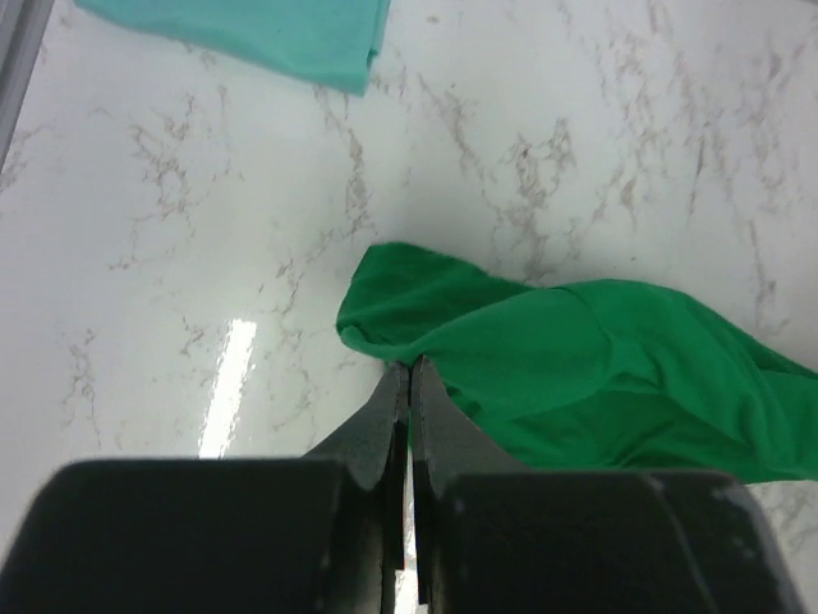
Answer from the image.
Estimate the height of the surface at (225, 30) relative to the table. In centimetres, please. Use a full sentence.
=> Relative to the table, the height of the surface at (225, 30) is 2.1 cm.
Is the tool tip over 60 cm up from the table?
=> No
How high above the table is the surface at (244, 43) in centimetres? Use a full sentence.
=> The surface at (244, 43) is 1.9 cm above the table.
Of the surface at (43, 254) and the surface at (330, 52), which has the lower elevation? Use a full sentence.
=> Of the surface at (43, 254) and the surface at (330, 52), the surface at (43, 254) is lower.
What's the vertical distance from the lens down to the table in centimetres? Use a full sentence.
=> The lens's height over the table is 42.4 cm.
